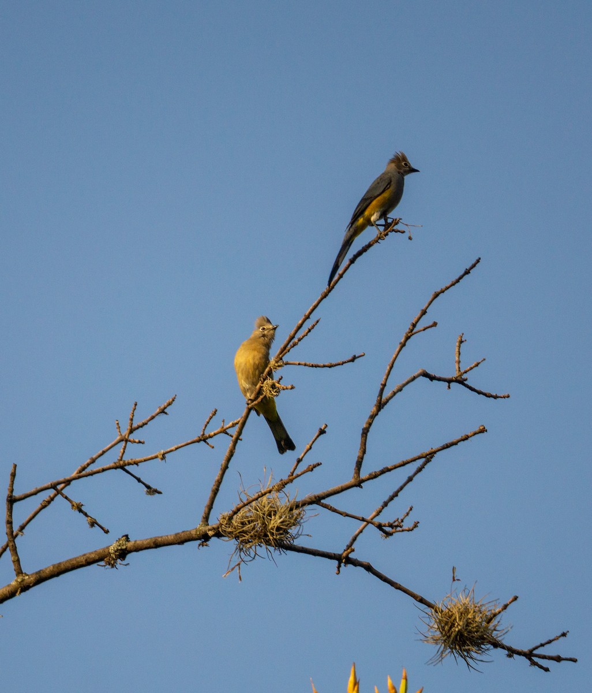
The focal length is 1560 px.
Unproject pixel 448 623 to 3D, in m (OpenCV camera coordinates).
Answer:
(0.81, 1.47, 8.29)

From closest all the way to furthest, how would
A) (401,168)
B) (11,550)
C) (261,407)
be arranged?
(11,550)
(261,407)
(401,168)

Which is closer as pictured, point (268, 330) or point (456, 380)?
point (456, 380)

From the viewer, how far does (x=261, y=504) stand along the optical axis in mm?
8375

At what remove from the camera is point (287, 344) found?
7809 mm

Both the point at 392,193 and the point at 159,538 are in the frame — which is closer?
the point at 159,538

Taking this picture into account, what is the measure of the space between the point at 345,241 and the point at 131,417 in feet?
27.2

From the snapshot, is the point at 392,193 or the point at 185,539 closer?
the point at 185,539

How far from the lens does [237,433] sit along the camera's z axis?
7754mm

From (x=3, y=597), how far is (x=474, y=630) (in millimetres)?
2514

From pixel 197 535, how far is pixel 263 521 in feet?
2.23

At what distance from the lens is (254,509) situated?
8352mm

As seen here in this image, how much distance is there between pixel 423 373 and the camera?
7.96 m

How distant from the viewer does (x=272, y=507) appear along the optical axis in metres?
8.38

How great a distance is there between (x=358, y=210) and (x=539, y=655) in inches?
358

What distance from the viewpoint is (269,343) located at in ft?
51.3

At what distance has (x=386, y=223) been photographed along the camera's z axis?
1555 centimetres

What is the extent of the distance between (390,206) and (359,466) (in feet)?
32.4

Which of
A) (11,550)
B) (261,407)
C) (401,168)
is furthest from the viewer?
(401,168)

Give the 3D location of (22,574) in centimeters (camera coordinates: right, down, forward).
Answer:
(-130, 109, 744)

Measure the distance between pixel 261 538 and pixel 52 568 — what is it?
126cm

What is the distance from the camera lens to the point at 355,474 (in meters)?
7.66

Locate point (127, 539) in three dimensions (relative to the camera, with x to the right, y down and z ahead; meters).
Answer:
(-0.85, 0.98, 7.90)
